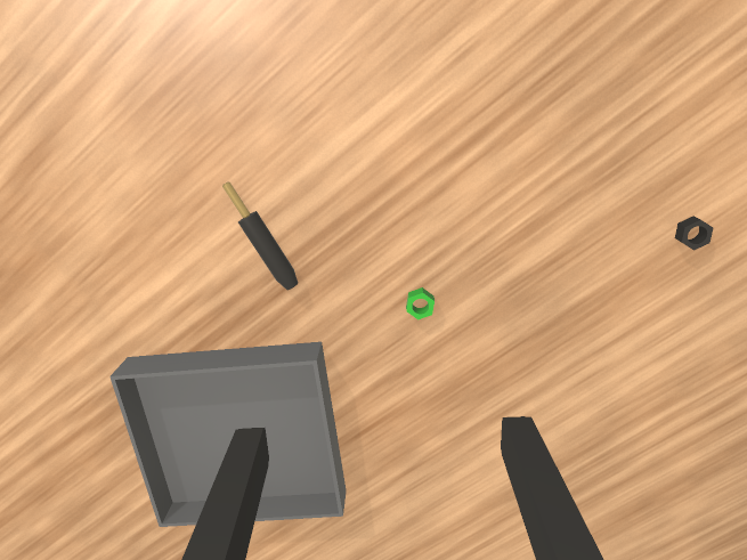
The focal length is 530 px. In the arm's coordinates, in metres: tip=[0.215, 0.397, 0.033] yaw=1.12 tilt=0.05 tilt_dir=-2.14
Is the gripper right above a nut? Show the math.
Nut: at (423, 310)
Where the gripper would land: (391, 260)
Offset right in the image ≈ 0.015 m
Offset up in the image ≈ -0.025 m
Image right, in the arm's axes = (cos(yaw), sin(yaw)) = (cos(1.12), sin(1.12)) = (0.436, 0.900)
Image up, in the arm's axes = (-sin(yaw), cos(yaw)) = (-0.900, 0.436)
Move = offset right * image right + offset up * image up = 0.015 * (0.436, 0.900) + (-0.025) * (-0.900, 0.436) = (0.029, 0.003) m
Goal = tip + move = (0.215, 0.397) + (0.029, 0.003) = (0.244, 0.400) m
Distance to move = sqrt(0.029^2 + 0.003^2) = 0.029 m
Lined up (within 0.02 m)? 0.029 >= 0.02, so no
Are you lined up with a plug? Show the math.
Plug: at (264, 242)
Where the gripper would land: (391, 260)
Offset right in the image ≈ -0.058 m
Offset up in the image ≈ 0.015 m
Image right, in the arm's axes = (cos(yaw), sin(yaw)) = (cos(1.12), sin(1.12)) = (0.436, 0.900)
Image up, in the arm's axes = (-sin(yaw), cos(yaw)) = (-0.900, 0.436)
Move = offset right * image right + offset up * image up = -0.058 * (0.436, 0.900) + 0.015 * (-0.900, 0.436) = (-0.039, -0.046) m
Goal = tip + move = (0.215, 0.397) + (-0.039, -0.046) = (0.176, 0.351) m
Distance to move = sqrt((-0.039)^2 + (-0.046)^2) = 0.060 m
Lined up (within 0.02 m)? 0.060 >= 0.02, so no
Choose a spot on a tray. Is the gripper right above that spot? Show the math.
Tray: at (208, 415)
Where the gripper would land: (391, 260)
Offset right in the image ≈ -0.103 m
Offset up in the image ≈ -0.086 m
Image right, in the arm's axes = (cos(yaw), sin(yaw)) = (cos(1.12), sin(1.12)) = (0.436, 0.900)
Image up, in the arm's axes = (-sin(yaw), cos(yaw)) = (-0.900, 0.436)
Move = offset right * image right + offset up * image up = -0.103 * (0.436, 0.900) + (-0.086) * (-0.900, 0.436) = (0.032, -0.130) m
Goal = tip + move = (0.215, 0.397) + (0.032, -0.130) = (0.247, 0.267) m
Distance to move = sqrt(0.032^2 + (-0.130)^2) = 0.134 m
Lined up (within 0.02 m)? 0.134 >= 0.02, so no
